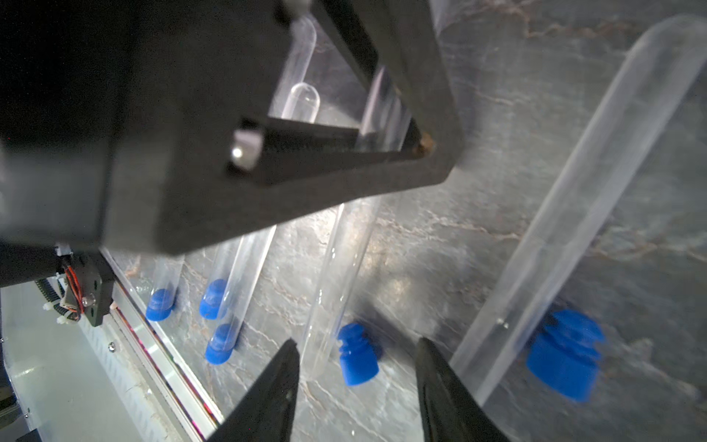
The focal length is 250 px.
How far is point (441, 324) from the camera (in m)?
0.099
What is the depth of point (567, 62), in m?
0.074
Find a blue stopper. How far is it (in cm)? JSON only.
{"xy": [563, 358], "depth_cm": 7.2}
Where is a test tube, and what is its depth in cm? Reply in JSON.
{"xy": [168, 266], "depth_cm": 18.8}
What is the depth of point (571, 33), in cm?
7.3
